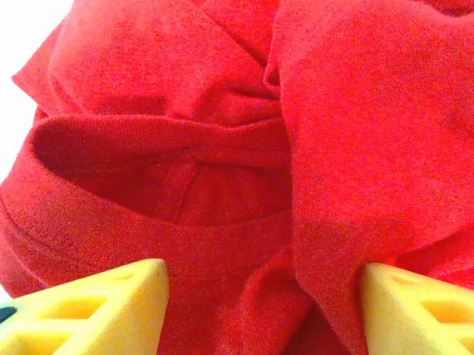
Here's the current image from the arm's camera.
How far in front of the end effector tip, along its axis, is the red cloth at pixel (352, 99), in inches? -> about 0.6 inches
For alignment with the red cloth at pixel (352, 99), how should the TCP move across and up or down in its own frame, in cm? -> right 2.3 centimeters / up 4.8 centimeters
